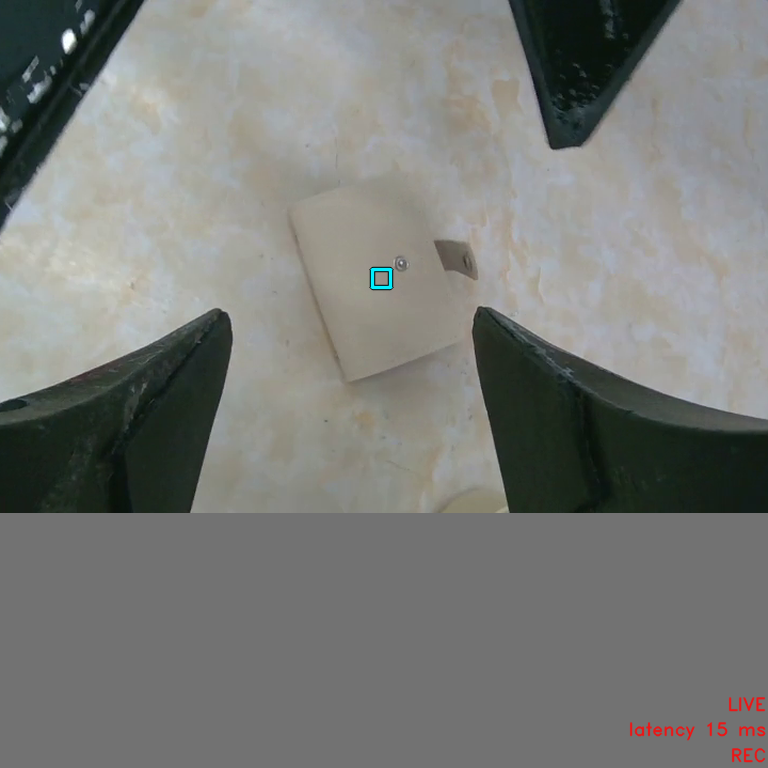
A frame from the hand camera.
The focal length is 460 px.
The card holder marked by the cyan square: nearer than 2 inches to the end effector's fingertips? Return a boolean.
false

